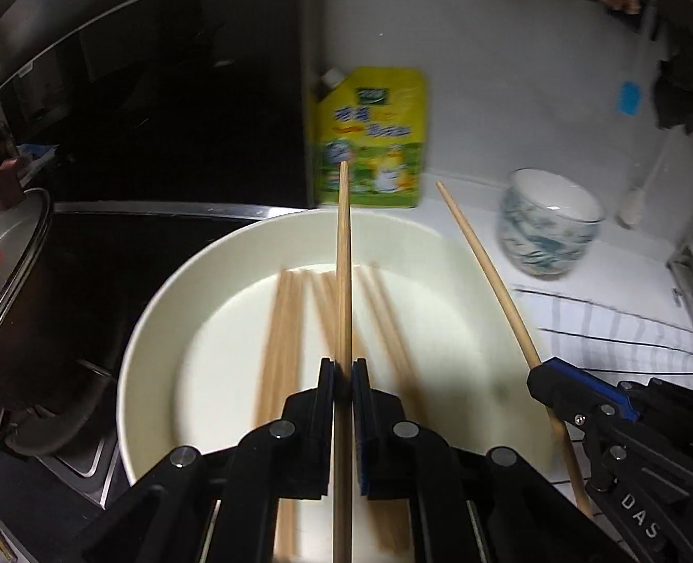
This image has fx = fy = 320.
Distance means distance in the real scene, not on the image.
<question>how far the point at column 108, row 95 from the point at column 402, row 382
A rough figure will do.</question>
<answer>about 46 centimetres</answer>
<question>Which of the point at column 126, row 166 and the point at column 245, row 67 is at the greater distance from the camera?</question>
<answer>the point at column 126, row 166</answer>
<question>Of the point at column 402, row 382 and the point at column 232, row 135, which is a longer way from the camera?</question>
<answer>the point at column 232, row 135</answer>
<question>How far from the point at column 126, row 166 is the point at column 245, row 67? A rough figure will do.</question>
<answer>about 24 centimetres</answer>
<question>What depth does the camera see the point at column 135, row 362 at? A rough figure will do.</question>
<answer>about 17 centimetres</answer>
